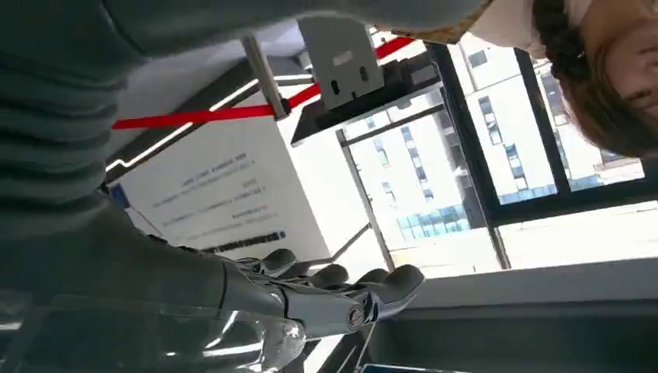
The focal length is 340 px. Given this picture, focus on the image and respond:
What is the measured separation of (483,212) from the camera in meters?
3.30

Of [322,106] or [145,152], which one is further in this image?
[145,152]

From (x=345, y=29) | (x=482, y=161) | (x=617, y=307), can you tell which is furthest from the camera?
(x=482, y=161)

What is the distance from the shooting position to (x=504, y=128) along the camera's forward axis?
10.171ft

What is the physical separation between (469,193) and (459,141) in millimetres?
634

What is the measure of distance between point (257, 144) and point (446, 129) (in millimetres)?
2089

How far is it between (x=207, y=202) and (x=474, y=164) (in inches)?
95.54

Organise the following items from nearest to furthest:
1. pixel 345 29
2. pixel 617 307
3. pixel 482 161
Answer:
1. pixel 345 29
2. pixel 617 307
3. pixel 482 161

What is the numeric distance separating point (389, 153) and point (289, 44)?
175.5cm

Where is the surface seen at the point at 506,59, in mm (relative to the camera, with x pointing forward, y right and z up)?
(2964, 1573, 1153)

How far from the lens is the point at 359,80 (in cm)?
105.1

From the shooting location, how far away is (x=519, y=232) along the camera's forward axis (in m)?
3.27

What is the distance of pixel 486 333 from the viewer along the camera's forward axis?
9.140 feet

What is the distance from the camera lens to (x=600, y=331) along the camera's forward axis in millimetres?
2354

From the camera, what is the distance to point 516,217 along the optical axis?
10.432 ft

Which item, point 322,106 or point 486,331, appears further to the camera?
point 486,331

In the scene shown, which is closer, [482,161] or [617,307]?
[617,307]

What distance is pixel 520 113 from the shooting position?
302.5cm

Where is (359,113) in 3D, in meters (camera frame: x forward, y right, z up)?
(1.062, 0.095, 0.240)

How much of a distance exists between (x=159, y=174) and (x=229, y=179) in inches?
22.17

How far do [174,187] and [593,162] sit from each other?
3437 mm

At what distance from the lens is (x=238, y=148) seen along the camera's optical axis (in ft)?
7.41

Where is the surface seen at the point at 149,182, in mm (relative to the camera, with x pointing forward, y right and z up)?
(2490, -1343, 51)
